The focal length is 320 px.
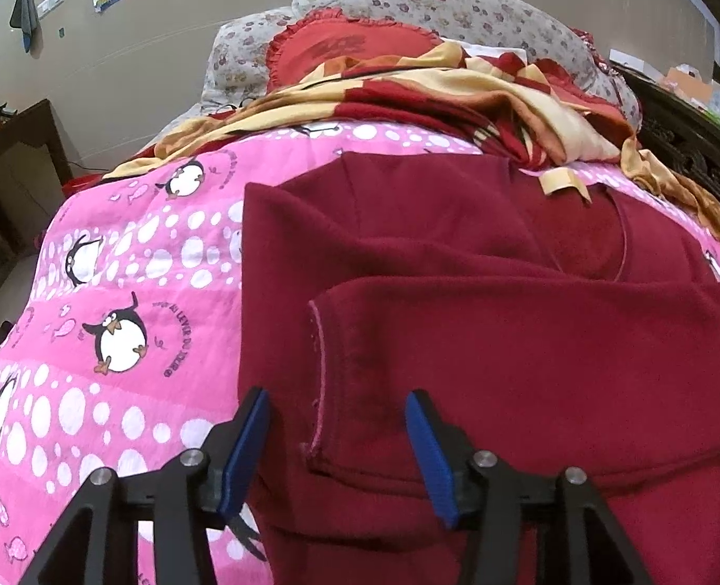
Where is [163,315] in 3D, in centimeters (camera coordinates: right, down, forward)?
(-10.9, 1.2, 15.4)

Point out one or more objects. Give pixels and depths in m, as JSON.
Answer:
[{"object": "cuff", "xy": [321, 373], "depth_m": 0.113}, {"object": "rumpled red-and-cream blanket", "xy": [454, 96], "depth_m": 0.265}, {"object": "pink penguin quilt", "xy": [139, 279], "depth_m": 0.169}]

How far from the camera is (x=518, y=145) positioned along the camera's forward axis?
9.08 inches

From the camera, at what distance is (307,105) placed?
0.247m

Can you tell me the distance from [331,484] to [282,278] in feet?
0.279

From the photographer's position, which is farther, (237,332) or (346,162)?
(346,162)

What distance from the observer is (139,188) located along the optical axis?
213mm

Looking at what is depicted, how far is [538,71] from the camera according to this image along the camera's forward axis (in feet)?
1.187

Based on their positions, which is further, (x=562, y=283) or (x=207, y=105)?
(x=207, y=105)

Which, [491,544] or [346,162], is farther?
[346,162]

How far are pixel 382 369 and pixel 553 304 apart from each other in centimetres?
9.8

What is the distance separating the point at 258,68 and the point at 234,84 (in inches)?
3.07

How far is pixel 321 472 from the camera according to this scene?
9.8 cm

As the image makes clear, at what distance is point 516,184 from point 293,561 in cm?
23.9

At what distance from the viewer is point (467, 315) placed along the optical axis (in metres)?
0.137

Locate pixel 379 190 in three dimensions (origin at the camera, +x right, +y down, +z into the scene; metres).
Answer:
(0.011, -0.057, 0.173)

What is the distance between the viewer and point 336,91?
9.80 inches

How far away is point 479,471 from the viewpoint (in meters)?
0.069
